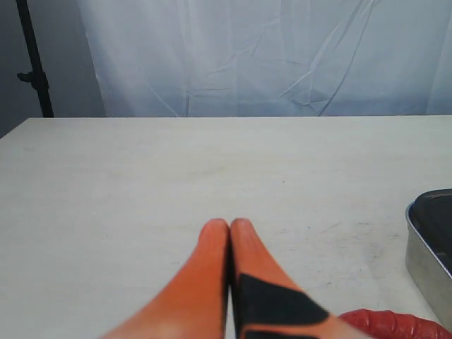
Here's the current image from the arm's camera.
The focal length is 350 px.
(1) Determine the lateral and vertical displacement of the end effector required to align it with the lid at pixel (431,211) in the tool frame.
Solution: Go 18.3cm right and 8.7cm down.
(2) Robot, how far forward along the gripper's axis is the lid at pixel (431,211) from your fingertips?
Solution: Looks like 17.6cm.
